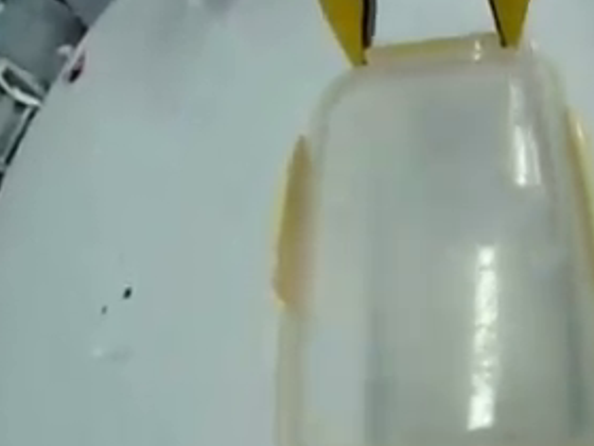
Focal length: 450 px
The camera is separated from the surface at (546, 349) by 166 mm.
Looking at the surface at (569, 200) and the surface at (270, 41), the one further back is the surface at (270, 41).
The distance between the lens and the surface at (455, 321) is 190 mm.
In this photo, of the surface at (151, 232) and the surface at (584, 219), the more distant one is the surface at (151, 232).
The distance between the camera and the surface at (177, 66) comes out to 558 mm.
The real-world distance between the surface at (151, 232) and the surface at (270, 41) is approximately 233 mm.
